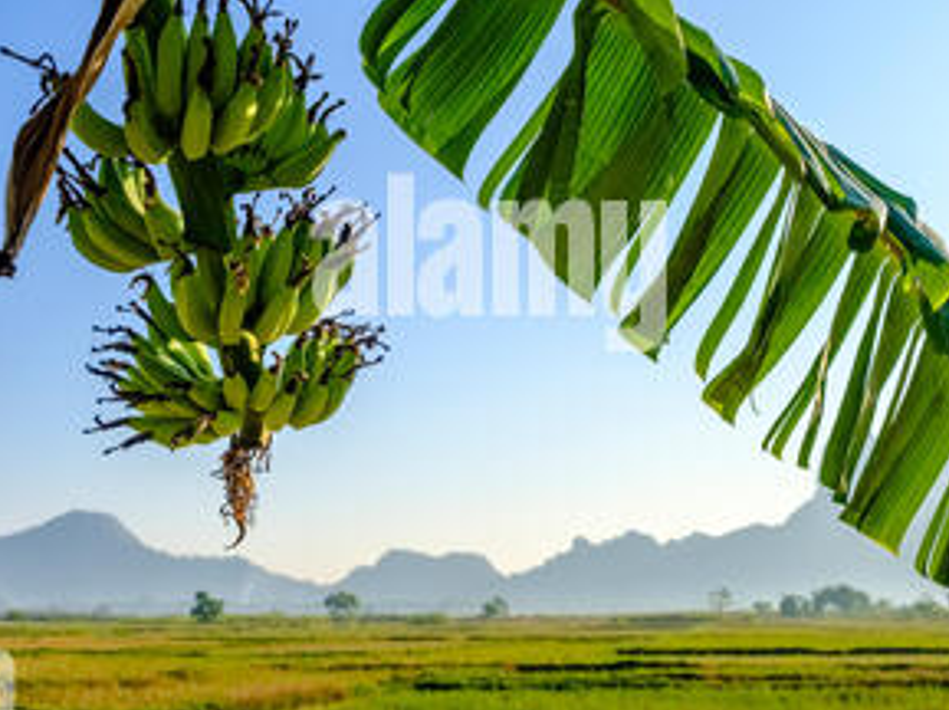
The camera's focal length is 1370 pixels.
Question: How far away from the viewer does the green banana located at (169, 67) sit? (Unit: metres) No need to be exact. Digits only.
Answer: 1.5

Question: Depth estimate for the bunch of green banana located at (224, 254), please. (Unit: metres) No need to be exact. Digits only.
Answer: 1.5

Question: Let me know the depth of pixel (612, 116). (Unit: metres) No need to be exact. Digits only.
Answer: 1.9

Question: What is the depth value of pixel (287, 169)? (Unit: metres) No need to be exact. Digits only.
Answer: 1.6

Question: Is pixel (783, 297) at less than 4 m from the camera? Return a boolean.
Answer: true

